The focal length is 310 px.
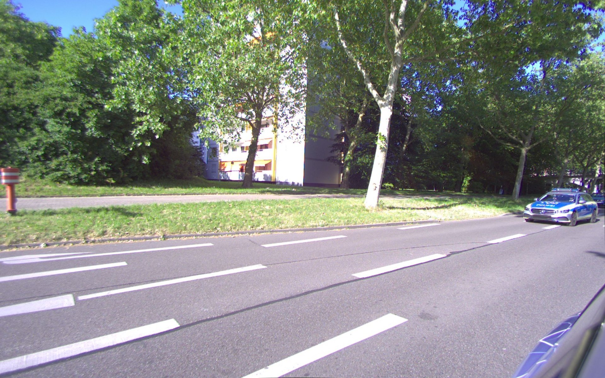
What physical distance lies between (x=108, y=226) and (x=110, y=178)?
8564mm

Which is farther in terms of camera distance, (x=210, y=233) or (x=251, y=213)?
(x=251, y=213)

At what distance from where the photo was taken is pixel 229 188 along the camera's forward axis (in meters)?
19.0

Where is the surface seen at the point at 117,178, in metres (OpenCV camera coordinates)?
(-9.23, -0.34, 15.98)

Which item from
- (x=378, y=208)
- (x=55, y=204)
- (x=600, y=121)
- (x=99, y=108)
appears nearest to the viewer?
(x=55, y=204)

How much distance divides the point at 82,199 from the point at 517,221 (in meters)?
18.8

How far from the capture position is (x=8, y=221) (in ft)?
25.5

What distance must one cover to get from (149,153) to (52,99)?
536cm

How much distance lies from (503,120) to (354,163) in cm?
1509

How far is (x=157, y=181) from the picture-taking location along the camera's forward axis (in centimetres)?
1790

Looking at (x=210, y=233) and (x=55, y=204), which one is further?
(x=55, y=204)

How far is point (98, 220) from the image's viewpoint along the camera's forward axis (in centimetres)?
850

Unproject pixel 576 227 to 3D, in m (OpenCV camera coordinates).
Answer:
(11.24, 1.64, 12.66)

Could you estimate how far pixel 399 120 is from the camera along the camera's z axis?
1270 inches

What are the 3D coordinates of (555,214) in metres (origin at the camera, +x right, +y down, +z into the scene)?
(11.47, 1.25, 13.98)

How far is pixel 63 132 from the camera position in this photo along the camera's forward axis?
14129 millimetres

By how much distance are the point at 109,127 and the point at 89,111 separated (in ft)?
4.69

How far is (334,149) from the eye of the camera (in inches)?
1393

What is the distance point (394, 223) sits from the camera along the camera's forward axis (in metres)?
12.2

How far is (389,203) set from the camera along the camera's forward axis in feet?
55.4

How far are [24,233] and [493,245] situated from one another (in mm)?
11463

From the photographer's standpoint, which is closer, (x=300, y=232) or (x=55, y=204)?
(x=300, y=232)

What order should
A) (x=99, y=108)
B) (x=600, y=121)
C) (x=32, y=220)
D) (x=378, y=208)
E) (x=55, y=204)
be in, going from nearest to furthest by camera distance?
(x=32, y=220) → (x=55, y=204) → (x=378, y=208) → (x=99, y=108) → (x=600, y=121)
